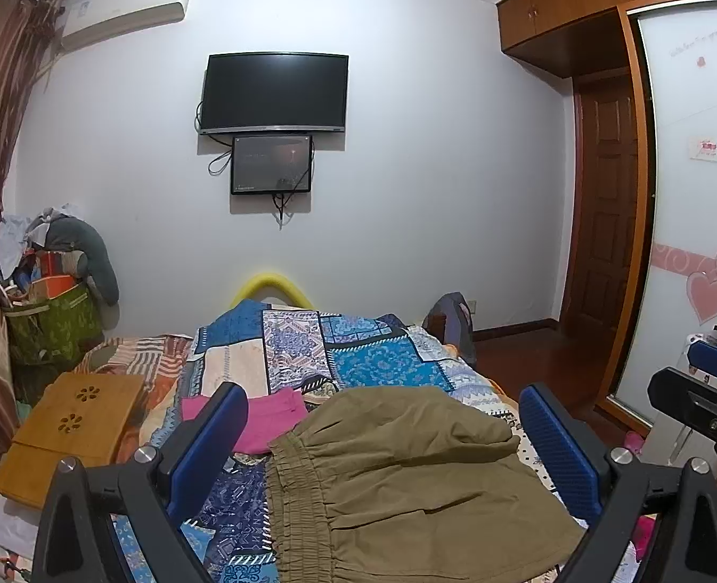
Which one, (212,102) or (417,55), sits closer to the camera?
(212,102)

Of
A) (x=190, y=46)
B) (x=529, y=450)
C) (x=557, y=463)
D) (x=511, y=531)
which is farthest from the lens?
(x=190, y=46)

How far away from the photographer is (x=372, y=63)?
1480 millimetres

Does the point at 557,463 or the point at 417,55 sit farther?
the point at 417,55

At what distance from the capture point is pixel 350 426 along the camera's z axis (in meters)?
0.466

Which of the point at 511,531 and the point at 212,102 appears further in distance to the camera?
the point at 212,102

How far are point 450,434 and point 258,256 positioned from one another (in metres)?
1.404

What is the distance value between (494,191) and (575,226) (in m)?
0.778

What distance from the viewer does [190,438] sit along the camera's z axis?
77 mm

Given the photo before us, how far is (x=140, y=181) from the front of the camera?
52.75 inches

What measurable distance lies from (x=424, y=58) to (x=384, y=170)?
2.509ft

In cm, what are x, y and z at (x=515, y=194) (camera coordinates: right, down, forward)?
(104.0, -65.4, 193.2)

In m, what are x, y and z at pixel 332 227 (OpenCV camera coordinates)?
(-0.137, -0.332, 1.685)

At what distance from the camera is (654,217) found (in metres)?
0.926

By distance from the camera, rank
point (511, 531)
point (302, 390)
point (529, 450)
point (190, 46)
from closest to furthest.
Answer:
point (511, 531) < point (529, 450) < point (302, 390) < point (190, 46)

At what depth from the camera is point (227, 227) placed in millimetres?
1540

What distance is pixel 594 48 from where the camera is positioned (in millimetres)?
1154

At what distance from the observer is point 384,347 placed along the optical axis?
0.848 metres

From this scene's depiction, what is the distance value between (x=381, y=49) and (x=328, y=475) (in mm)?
1932

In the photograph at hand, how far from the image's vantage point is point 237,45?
127.0 centimetres

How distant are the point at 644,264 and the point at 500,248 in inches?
42.09

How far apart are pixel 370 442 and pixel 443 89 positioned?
75.07 inches

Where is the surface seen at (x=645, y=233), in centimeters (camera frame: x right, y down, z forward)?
(118.4, -24.5, 95.3)
